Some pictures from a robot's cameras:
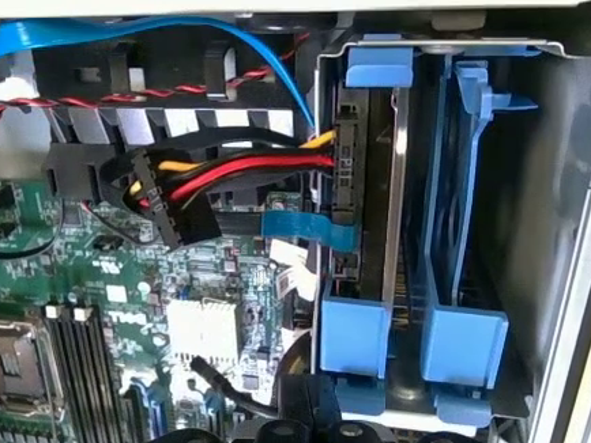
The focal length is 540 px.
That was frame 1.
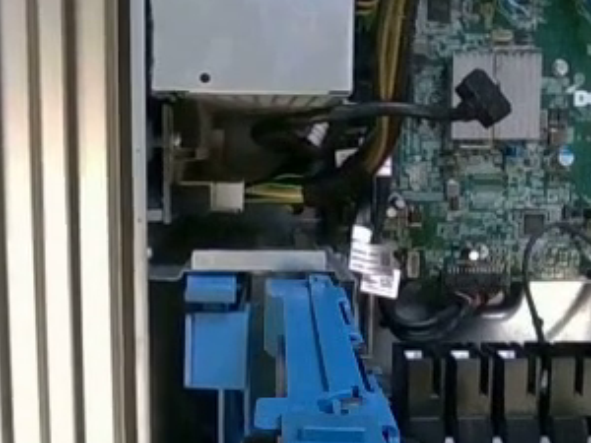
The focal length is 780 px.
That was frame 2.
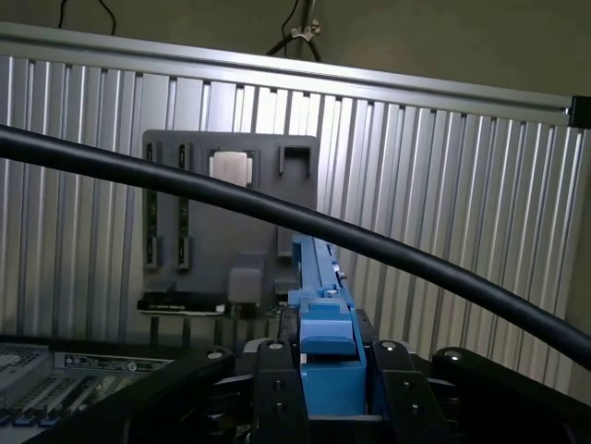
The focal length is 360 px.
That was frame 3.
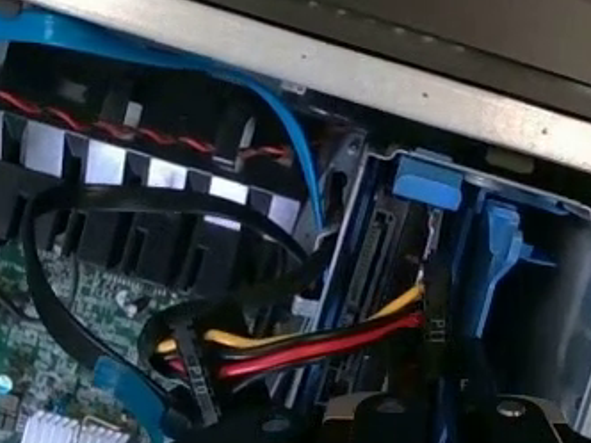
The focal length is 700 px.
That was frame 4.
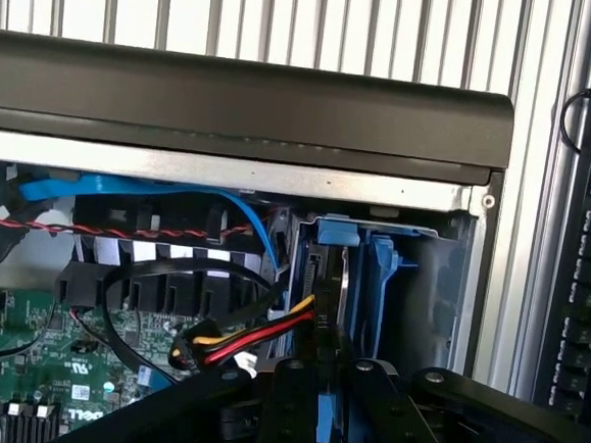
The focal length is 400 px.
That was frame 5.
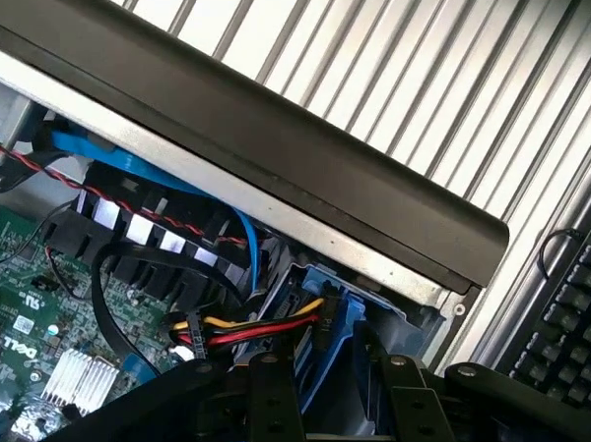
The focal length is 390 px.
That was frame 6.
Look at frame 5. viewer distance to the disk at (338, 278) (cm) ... 17.1
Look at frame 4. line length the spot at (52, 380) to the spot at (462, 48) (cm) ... 25.8
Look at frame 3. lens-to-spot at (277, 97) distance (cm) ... 43.6
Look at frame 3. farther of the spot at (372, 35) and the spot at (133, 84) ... spot at (372, 35)
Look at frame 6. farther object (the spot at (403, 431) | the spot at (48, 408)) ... spot at (48, 408)
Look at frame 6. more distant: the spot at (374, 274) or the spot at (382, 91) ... spot at (382, 91)
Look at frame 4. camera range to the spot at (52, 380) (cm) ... 33.4
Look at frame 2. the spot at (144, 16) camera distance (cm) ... 23.8
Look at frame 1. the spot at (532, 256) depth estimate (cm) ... 17.8
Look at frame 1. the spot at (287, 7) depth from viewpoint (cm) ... 12.1
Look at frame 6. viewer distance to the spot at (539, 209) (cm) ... 33.9
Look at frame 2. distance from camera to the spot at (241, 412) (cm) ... 28.9
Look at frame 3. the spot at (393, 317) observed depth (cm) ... 46.8
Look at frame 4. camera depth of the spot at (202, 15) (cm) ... 15.4
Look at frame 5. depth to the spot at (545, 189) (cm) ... 33.0
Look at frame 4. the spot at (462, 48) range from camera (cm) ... 14.9
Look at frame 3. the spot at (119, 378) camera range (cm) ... 41.8
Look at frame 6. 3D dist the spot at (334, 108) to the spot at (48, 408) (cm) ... 33.4
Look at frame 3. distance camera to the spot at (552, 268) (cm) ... 47.8
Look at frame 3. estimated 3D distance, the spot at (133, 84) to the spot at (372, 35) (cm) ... 114.7
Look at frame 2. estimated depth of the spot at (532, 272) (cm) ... 40.7
